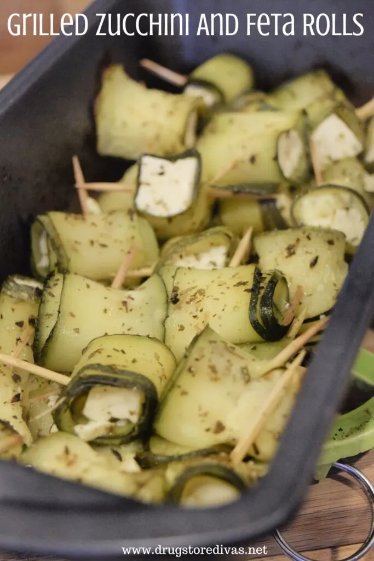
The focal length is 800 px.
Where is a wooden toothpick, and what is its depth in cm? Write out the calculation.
Position in the image: (265, 411)
Edge pixels: (233, 463), (304, 350)
Apparent size = sqrt((304 - 233)^2 + (463 - 350)^2) = 133 px
Actual size: about 4.3 cm
Depth = focal length * actual size / apparent size = 800 * 4.3 / 133 = 25.9 cm
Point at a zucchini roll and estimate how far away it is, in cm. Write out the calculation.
Position in the image: (220, 397)
Edge pixels: (164, 391), (293, 404)
Apparent size = sqrt((293 - 164)^2 + (404 - 391)^2) = 130 px
Actual size: about 4.3 cm
Depth = focal length * actual size / apparent size = 800 * 4.3 / 130 = 26.5 cm
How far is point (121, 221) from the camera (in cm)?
35.3
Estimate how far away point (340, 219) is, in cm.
35.5
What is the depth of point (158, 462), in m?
0.262
